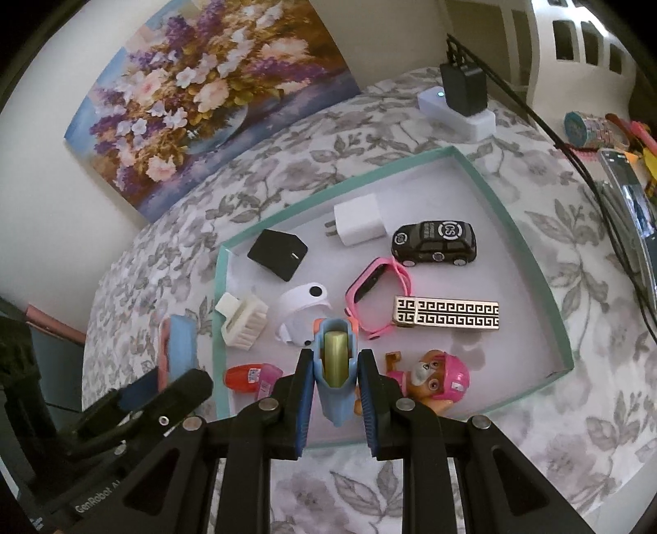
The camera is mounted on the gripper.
Between pixel x=287, y=284 and pixel x=472, y=397, the one that lies farther from the camera is pixel x=287, y=284.
The camera sees pixel x=301, y=298 at a depth of 19 cm.
Between pixel x=476, y=287 and pixel x=175, y=346, the lens is nearest to pixel x=175, y=346.
In the real scene, pixel x=472, y=397 and pixel x=476, y=287 are separated by 9 cm, point to point.
In camera coordinates, pixel x=145, y=139 has a depth of 35 cm.
In camera coordinates, pixel x=224, y=453 has a depth of 6 cm.
Measured in 3D, the distance from pixel x=287, y=284 to pixel x=301, y=298 is 7 cm.
